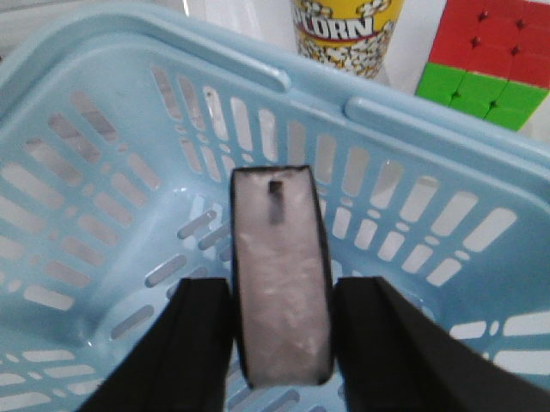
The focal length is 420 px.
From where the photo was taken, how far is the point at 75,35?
0.233 m

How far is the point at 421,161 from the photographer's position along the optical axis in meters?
0.208

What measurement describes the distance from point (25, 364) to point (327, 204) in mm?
213

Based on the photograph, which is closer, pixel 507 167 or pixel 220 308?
pixel 220 308

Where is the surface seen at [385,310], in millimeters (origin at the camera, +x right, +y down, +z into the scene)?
(26, 26, 97)

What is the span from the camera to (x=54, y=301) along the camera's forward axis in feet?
0.994

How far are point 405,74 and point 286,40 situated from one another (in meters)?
0.130

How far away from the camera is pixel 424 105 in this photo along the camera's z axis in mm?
195

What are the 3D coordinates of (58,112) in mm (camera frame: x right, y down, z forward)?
(-124, -48, 248)

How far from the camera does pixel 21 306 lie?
0.274m

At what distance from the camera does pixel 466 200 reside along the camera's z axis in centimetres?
23.1

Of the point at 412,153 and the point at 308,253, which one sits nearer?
the point at 308,253

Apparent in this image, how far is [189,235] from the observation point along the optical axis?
36.7 centimetres

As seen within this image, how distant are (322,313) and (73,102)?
218mm

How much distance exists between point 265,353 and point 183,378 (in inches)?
0.97

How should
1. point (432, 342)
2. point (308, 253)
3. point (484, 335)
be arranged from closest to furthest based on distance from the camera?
point (432, 342) < point (308, 253) < point (484, 335)

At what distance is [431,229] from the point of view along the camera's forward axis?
0.838 feet

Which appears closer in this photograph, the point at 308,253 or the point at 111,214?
the point at 308,253

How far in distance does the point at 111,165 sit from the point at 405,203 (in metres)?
0.203

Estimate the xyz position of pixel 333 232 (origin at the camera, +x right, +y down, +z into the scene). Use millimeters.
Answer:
(48, 28, 331)

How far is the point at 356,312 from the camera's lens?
0.321 feet

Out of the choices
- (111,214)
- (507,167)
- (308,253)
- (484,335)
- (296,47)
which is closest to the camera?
(308,253)

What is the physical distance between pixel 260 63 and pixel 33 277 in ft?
0.668
